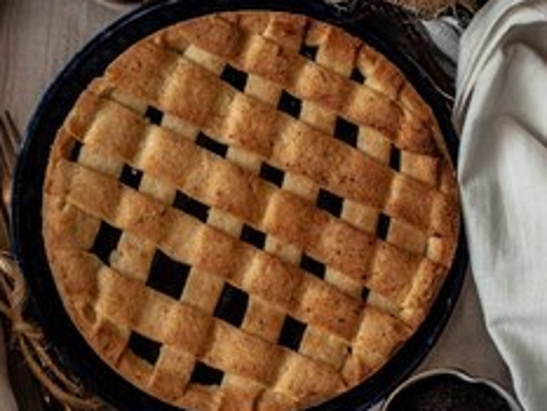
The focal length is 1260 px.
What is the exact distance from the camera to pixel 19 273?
0.99 m

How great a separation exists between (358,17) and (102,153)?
0.25 meters

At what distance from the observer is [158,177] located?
3.35ft

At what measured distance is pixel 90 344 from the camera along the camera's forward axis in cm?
99

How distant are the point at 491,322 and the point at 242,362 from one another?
0.20 metres

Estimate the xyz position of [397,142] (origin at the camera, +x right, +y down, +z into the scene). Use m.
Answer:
(0.10, -0.05, 1.06)

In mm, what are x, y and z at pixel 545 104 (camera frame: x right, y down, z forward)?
(215, -79, 1023)

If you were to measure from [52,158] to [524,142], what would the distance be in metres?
0.37

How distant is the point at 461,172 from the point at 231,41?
8.5 inches

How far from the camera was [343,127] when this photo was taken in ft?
3.50

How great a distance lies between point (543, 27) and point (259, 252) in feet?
0.94

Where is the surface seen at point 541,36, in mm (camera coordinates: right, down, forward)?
(212, -134, 1029)

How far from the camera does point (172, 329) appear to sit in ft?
3.27

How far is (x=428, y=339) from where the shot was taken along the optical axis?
1042 millimetres

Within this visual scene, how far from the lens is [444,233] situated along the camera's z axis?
1049 millimetres

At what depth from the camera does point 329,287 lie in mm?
1028

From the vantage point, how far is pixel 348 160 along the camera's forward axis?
1.04 m

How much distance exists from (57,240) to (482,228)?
0.34 meters
